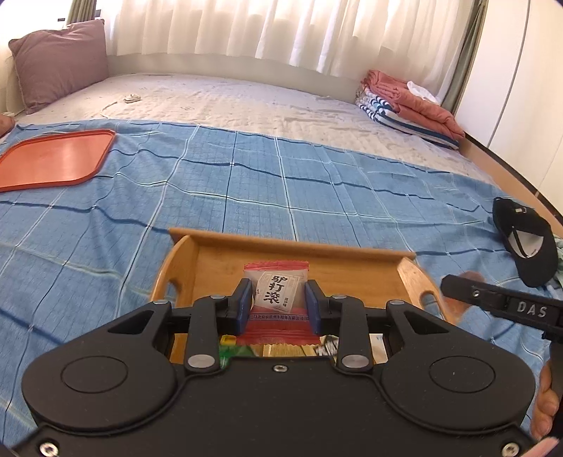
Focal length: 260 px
Query: Which of the wooden tray @ (299, 248) and pixel (385, 103) is at the front, depth-wise? Reply in plain English.
Result: It's the wooden tray @ (299, 248).
Query: Taking depth into account, what's the distance between pixel (241, 65) and pixel (241, 68)? Reply in plain English.
Result: Close to 1.5 cm.
Query: Locate the blue checked bedspread and estimate the distance from the camera (cm).
Result: (246, 190), 47.1 cm
Query: Need the farther of pixel (63, 250) and pixel (198, 42) from the camera. Reply in plain English.
Result: Pixel (198, 42) is the more distant one.
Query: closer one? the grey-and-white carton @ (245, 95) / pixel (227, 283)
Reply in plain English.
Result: I can't find the grey-and-white carton in this picture.
Query: Locate a red-and-white snack packet with one point.
Result: (276, 292)
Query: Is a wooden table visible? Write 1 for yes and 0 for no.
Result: 0
